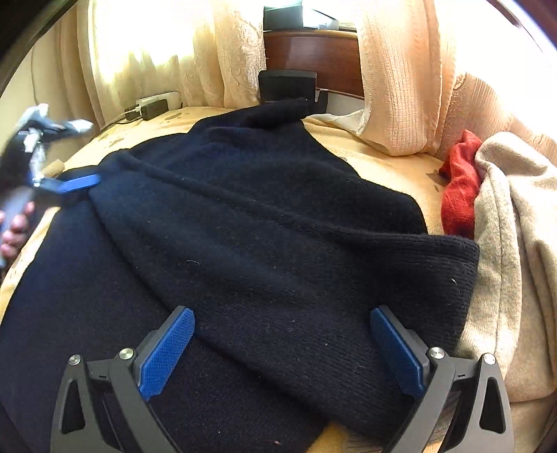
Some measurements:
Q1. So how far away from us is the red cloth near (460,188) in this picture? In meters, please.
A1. 0.130 m

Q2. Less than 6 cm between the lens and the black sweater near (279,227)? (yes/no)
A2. no

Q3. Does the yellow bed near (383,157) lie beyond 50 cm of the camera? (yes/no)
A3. no

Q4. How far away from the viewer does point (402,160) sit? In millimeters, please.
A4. 235 mm

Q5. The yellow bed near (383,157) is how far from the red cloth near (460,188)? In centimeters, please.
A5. 12.6 cm

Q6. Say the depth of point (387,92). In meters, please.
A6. 0.174 m

